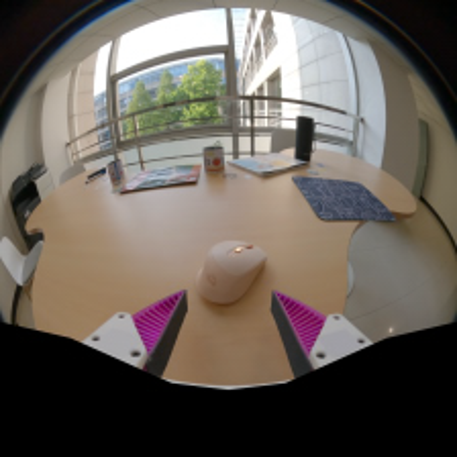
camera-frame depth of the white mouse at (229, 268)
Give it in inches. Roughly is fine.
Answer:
~8 inches
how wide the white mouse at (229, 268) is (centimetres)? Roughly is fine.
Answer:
~7 centimetres
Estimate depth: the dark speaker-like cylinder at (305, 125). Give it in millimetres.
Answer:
~629 millimetres
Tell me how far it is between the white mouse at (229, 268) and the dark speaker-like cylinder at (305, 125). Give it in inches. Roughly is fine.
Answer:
~29 inches
